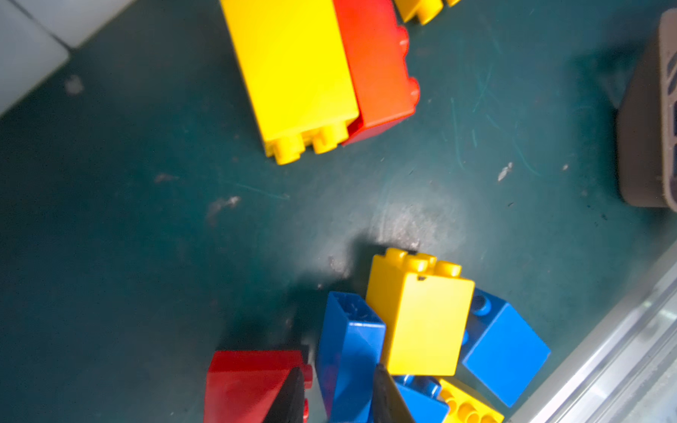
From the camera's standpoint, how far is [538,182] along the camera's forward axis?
144 millimetres

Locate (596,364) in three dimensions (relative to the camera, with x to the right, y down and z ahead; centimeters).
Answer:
(17.8, 9.8, 16.9)

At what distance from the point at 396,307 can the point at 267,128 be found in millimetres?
75

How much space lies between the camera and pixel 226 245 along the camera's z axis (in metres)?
0.107

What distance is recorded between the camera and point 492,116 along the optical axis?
13.3 centimetres

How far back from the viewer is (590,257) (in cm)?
16.0

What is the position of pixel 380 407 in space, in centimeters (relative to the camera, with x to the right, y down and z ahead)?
(1.2, 5.4, 7.2)

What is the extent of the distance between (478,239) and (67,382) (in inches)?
7.63

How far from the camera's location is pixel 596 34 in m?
0.144

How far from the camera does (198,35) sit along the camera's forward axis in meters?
0.099

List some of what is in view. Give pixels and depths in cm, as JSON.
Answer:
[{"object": "upright blue lego", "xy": [348, 353], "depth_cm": 8.9}, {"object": "red lego", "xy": [246, 389], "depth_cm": 9.2}]

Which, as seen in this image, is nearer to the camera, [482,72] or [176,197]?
[176,197]

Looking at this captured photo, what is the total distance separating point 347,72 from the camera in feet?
0.276

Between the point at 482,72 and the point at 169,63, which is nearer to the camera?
the point at 169,63

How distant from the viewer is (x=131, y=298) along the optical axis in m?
0.100

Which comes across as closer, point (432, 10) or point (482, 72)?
point (432, 10)

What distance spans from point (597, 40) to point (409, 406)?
8.00 inches

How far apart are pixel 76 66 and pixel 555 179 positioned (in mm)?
225
